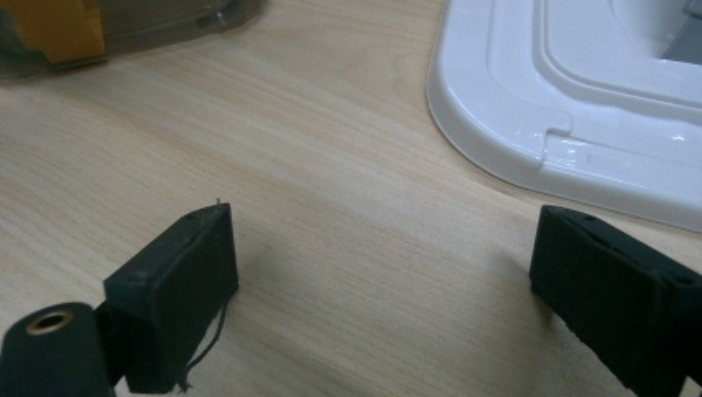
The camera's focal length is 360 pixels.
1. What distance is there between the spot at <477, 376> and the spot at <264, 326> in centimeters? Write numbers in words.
Six centimetres.
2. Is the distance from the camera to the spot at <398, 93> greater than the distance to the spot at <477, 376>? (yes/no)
Yes.
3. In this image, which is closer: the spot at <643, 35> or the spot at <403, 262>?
The spot at <403, 262>.
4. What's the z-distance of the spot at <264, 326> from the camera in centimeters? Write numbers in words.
Nine centimetres.
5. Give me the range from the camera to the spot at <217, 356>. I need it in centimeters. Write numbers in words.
Nine centimetres.
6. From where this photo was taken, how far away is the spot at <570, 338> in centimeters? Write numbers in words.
Nine centimetres.
